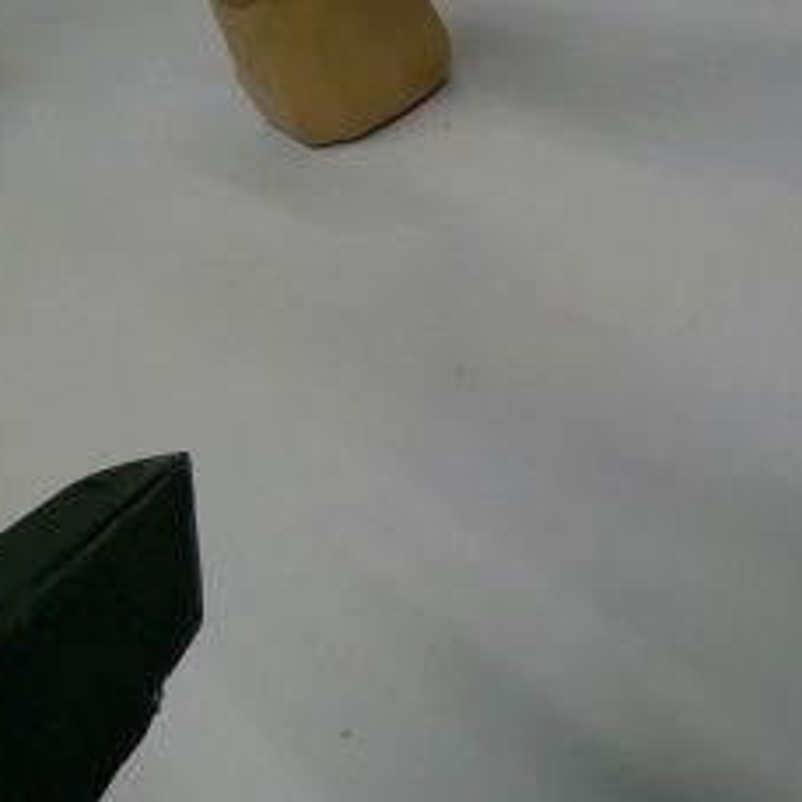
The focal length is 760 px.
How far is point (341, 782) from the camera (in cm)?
14.9
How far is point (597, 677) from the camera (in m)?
0.151
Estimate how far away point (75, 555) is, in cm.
6.8
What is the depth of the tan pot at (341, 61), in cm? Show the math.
True span ≈ 8.0 cm
Edge pixels: (236, 73), (446, 73)
Apparent span = 446 - 236 = 210 px
Depth = focal length × true span / apparent span = 760 × 8.0 / 210 = 29.0 cm
